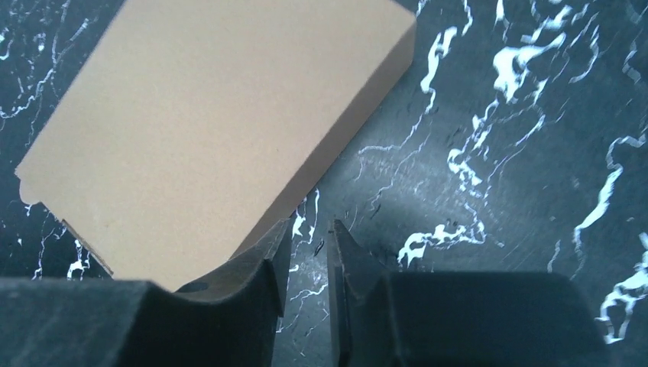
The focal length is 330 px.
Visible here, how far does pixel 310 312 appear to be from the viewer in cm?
26.3

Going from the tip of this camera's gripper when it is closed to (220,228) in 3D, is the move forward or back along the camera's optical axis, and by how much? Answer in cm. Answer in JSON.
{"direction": "forward", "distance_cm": 6.5}

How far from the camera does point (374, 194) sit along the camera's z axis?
0.843 ft

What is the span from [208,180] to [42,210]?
0.758 feet

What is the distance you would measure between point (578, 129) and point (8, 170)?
0.513 meters

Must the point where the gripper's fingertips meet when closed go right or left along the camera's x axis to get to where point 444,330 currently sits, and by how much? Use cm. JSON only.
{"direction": "right", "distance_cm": 1.9}

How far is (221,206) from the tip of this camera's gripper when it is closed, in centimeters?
8.8

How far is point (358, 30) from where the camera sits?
0.203 m

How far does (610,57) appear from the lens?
22.7 centimetres

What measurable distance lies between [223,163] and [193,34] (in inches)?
3.61

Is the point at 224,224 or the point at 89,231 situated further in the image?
the point at 89,231

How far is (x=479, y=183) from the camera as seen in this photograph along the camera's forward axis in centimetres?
24.1

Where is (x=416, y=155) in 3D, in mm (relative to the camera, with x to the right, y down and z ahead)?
(70, -24, 252)

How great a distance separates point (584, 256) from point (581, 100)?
0.355ft

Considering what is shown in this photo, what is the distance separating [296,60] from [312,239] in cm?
13.5

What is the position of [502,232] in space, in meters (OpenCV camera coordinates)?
(0.127, 0.032, 0.236)

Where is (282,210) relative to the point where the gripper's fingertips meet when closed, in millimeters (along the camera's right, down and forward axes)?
(-22, -1, 89)

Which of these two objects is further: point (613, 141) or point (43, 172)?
point (43, 172)

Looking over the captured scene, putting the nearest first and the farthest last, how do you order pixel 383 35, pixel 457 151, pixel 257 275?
1. pixel 257 275
2. pixel 383 35
3. pixel 457 151

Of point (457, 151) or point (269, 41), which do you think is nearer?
point (269, 41)

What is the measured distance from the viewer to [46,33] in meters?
0.335

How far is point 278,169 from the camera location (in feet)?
0.686

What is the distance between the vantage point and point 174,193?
0.729ft

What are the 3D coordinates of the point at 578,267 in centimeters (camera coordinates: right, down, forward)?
(17.4, 5.6, 22.5)

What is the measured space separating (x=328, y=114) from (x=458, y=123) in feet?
0.349

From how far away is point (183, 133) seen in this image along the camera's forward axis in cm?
22.3

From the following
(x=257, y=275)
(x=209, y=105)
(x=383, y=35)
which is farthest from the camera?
(x=209, y=105)
